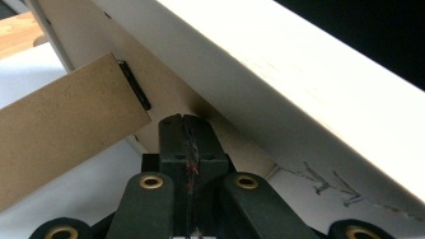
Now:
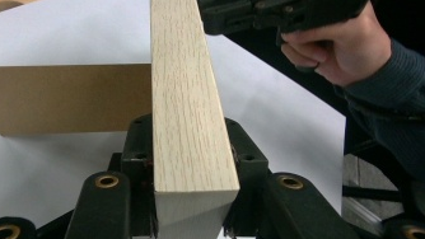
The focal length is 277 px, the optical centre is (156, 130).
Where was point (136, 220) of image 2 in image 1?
on the gripper
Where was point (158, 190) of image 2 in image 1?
moved
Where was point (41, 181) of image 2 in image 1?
out of view
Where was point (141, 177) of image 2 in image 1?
on the gripper
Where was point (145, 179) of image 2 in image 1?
on the gripper
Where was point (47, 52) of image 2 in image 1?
hidden
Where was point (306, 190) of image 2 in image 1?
on the gripper
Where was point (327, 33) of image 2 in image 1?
out of view
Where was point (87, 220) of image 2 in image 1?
on the gripper
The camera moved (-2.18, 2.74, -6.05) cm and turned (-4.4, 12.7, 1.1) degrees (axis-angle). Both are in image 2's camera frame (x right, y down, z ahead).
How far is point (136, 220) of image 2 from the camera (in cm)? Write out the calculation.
In image 1: it moves with the camera, so can't triangulate
Estimated depth ≈ 8.5 cm
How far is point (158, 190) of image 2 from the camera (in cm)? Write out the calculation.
In image 1: it moved, so can't triangulate
Estimated depth ≈ 6.6 cm
